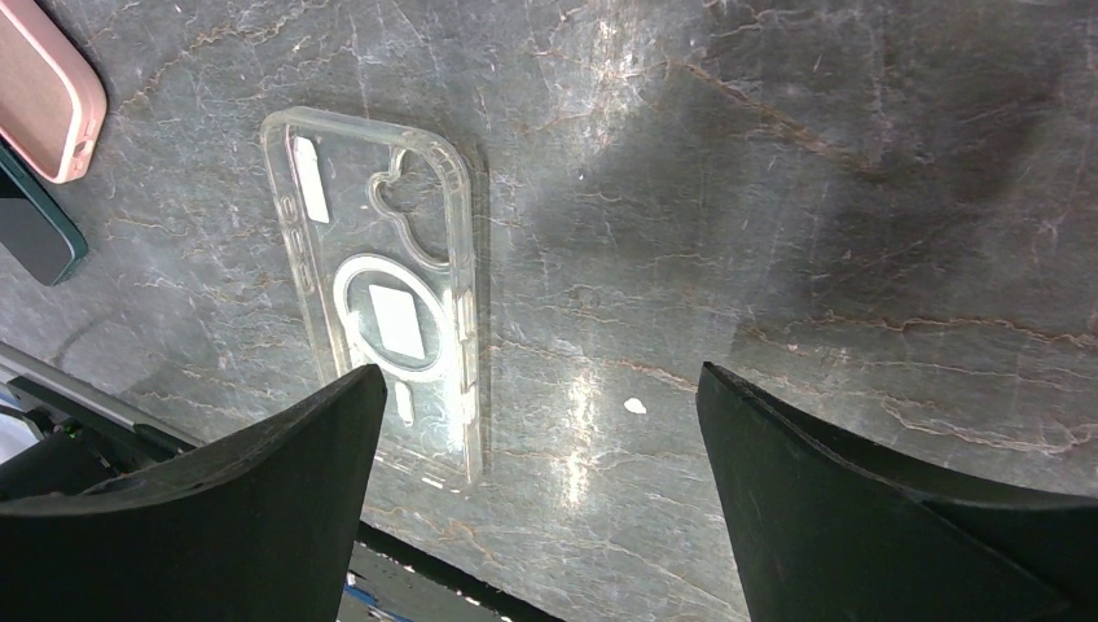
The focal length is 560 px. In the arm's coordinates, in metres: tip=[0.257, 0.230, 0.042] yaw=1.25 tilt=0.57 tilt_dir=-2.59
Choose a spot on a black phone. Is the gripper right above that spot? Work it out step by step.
Black phone: at (43, 240)
Spot straight below the gripper: (586, 319)
Offset right in the image ≈ -0.307 m
Offset up in the image ≈ -0.023 m (measured parallel to the ground, though from here the point appears above the landing spot)
Image right, in the arm's axes = (cos(yaw), sin(yaw)) = (cos(1.25), sin(1.25)) = (0.315, 0.949)
Image up, in the arm's axes = (-sin(yaw), cos(yaw)) = (-0.949, 0.315)
Move = offset right × image right + offset up × image up = -0.307 × (0.315, 0.949) + (-0.023) × (-0.949, 0.315) = (-0.075, -0.299) m
Goal = tip + move = (0.257, 0.230) + (-0.075, -0.299) = (0.182, -0.069) m
Length of the move = √((-0.075)² + (-0.299)²) = 0.308 m
Lined up (within 0.02 m)? 0.308 ≥ 0.02, so no
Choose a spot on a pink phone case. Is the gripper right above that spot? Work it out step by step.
Pink phone case: at (51, 91)
Spot straight below the gripper: (586, 319)
Offset right in the image ≈ -0.237 m
Offset up in the image ≈ 0.055 m
Image right, in the arm's axes = (cos(yaw), sin(yaw)) = (cos(1.25), sin(1.25)) = (0.315, 0.949)
Image up, in the arm's axes = (-sin(yaw), cos(yaw)) = (-0.949, 0.315)
Move = offset right × image right + offset up × image up = -0.237 × (0.315, 0.949) + 0.055 × (-0.949, 0.315) = (-0.127, -0.208) m
Goal = tip + move = (0.257, 0.230) + (-0.127, -0.208) = (0.130, 0.022) m
Length of the move = √((-0.127)² + (-0.208)²) = 0.244 m
Lined up (within 0.02 m)? 0.244 ≥ 0.02, so no
